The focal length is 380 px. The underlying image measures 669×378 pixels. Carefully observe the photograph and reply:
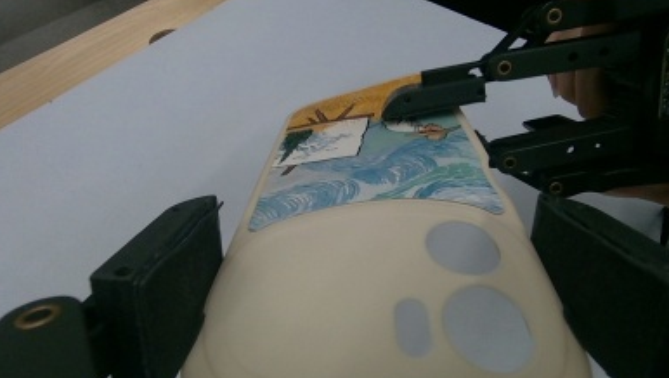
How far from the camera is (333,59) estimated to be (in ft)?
1.327

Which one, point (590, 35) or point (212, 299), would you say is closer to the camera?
point (212, 299)

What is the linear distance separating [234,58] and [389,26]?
0.608 feet

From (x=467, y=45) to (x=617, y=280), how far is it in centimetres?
42.8

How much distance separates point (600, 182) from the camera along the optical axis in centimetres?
15.4

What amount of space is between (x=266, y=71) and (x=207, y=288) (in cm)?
33.5

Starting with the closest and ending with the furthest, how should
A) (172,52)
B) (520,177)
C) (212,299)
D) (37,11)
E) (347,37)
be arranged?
(212,299)
(520,177)
(172,52)
(347,37)
(37,11)

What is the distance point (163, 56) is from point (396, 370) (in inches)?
15.84

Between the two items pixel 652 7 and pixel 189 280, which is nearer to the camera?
pixel 189 280

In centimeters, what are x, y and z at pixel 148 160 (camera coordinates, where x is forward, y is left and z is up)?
(31.0, 15.4, 2.4)

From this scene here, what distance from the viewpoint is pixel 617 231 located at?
72mm

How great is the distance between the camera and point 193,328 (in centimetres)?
7.8

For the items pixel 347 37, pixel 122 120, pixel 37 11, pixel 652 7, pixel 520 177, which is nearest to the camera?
pixel 652 7

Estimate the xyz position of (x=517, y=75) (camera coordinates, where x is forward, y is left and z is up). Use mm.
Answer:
(146, -71, 44)

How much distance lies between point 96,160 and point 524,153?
311 millimetres

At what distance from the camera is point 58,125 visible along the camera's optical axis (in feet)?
1.055

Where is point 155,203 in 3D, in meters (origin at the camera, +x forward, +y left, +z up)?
(0.287, 0.137, -0.011)

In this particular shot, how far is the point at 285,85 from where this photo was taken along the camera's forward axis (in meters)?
0.375

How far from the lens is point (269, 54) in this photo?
1.315ft

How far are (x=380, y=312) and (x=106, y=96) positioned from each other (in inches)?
14.38

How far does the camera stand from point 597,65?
139mm

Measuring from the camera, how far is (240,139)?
33.1cm

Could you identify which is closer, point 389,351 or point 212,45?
point 389,351
